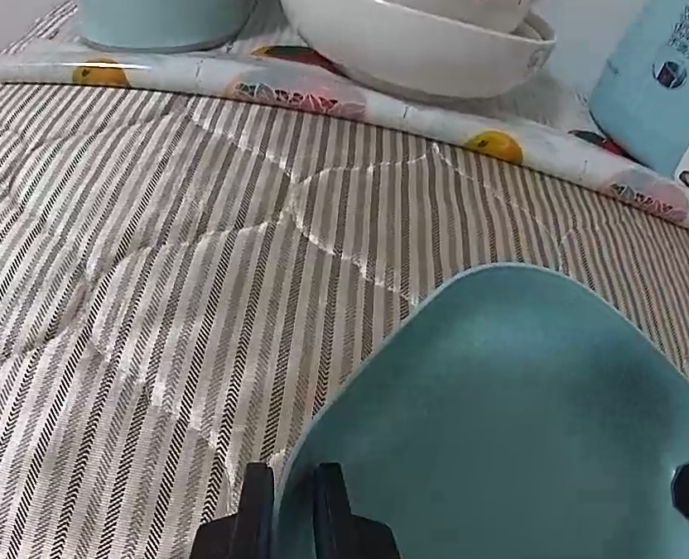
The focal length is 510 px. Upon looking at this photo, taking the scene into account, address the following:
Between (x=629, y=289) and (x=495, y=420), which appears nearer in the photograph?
(x=495, y=420)

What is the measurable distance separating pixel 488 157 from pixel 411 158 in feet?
0.181

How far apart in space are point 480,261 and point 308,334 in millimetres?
102

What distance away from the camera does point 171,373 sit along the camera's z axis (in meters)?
0.178

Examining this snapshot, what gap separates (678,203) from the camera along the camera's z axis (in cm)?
31.2

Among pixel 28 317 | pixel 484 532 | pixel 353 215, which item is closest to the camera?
pixel 484 532

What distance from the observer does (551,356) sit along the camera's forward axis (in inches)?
6.31

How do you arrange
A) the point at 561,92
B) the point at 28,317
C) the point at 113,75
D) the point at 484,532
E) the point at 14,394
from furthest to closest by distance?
the point at 561,92 > the point at 113,75 > the point at 28,317 > the point at 14,394 > the point at 484,532

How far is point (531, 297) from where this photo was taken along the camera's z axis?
0.158m

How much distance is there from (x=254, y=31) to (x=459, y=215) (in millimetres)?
228

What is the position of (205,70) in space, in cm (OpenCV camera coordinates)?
(-7.9, -12.7, 27.8)

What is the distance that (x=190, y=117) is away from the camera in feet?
0.919

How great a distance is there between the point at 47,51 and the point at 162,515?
0.307m

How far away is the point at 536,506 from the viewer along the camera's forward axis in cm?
14.1

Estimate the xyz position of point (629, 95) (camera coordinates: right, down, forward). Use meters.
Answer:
(0.232, -0.155, 0.347)

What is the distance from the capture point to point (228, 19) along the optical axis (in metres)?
0.334

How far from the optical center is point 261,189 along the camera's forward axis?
0.815ft

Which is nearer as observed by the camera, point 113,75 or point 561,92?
point 113,75

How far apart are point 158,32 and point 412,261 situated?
234 mm

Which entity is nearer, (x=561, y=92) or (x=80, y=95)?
(x=80, y=95)

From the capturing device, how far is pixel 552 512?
140 mm

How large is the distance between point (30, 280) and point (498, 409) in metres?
0.192

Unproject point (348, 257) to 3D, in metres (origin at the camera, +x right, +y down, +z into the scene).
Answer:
(0.002, -0.010, 0.233)
